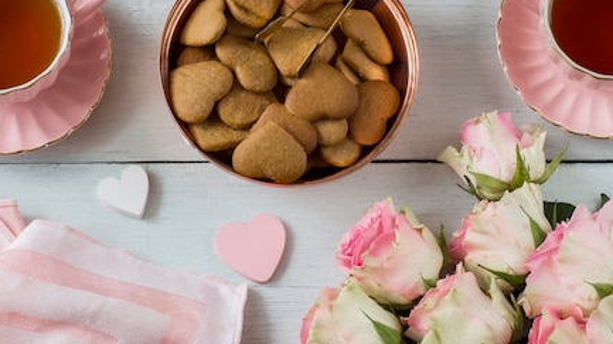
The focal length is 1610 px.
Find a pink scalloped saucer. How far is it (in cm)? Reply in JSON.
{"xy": [578, 95], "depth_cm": 102.7}
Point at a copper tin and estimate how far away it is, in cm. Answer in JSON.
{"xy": [367, 2], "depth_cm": 103.0}
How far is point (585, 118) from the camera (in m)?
1.024
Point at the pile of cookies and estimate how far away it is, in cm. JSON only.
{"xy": [282, 74], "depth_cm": 101.3}
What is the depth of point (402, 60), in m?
1.022
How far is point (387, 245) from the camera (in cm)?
88.7
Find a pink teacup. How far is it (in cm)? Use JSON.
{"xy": [6, 30], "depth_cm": 100.6}
